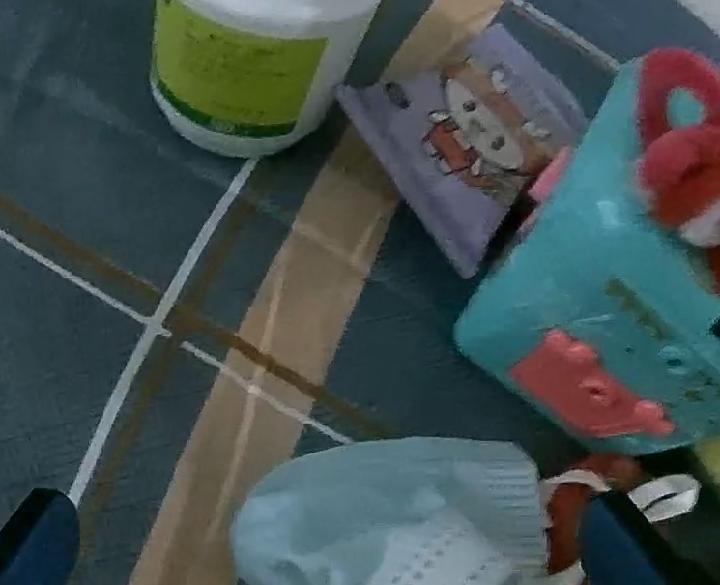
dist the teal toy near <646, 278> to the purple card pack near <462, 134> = 7.7 centimetres
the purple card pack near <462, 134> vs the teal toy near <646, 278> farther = the purple card pack
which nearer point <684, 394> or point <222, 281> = point <684, 394>
